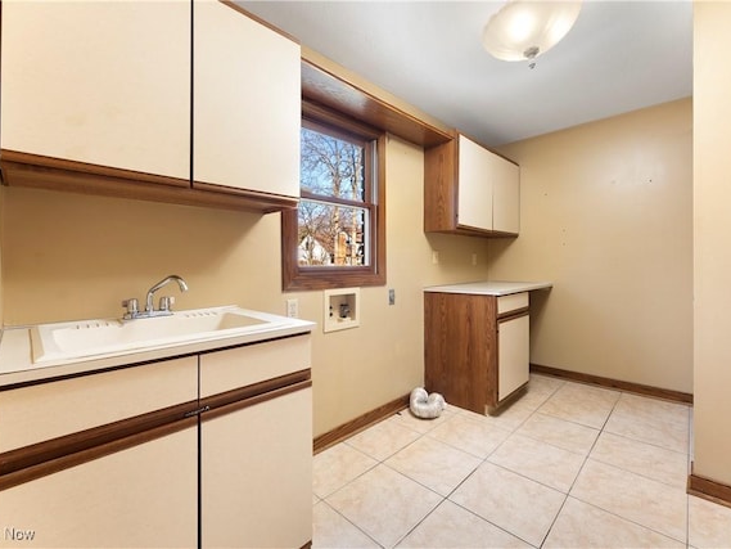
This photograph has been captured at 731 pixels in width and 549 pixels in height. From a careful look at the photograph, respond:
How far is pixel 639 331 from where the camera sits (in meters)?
2.65

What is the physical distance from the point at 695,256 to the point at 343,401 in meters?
1.98

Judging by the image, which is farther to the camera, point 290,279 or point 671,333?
point 671,333

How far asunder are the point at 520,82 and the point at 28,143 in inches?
99.4

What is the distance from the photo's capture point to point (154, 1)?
3.46ft

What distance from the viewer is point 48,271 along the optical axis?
1166 millimetres

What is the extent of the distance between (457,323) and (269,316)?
1550 millimetres

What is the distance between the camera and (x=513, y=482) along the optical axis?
5.24 feet

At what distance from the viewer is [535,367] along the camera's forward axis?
10.6 ft

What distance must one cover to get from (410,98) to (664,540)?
8.91ft

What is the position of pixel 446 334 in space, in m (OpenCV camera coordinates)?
(0.63, 0.47, 2.54)

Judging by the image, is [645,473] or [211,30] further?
[645,473]

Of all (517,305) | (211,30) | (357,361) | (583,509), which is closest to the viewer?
(211,30)

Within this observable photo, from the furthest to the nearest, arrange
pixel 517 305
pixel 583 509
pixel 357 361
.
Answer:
pixel 517 305 → pixel 357 361 → pixel 583 509

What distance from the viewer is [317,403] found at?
193cm

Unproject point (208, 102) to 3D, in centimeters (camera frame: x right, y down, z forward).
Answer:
(-55, -61, 118)

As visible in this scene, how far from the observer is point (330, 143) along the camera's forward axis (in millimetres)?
2143

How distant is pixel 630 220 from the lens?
2.67 metres

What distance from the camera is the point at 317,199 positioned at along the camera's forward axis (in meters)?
2.02

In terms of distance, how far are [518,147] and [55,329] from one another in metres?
3.66

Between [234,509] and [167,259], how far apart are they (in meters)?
0.98

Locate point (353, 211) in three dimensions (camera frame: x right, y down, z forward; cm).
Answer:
(-8, -43, 227)
